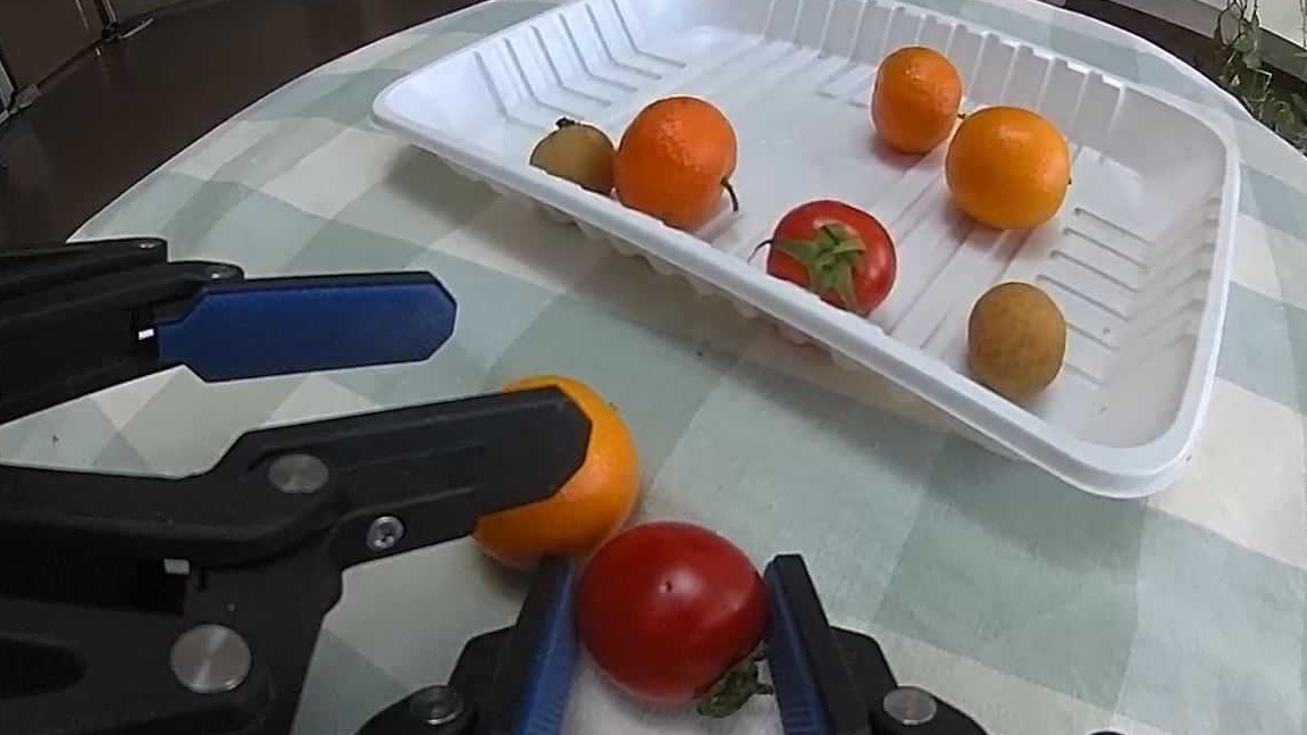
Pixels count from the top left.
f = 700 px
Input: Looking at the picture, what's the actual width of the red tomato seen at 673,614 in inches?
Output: 1.2
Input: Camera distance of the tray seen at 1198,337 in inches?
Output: 4.9
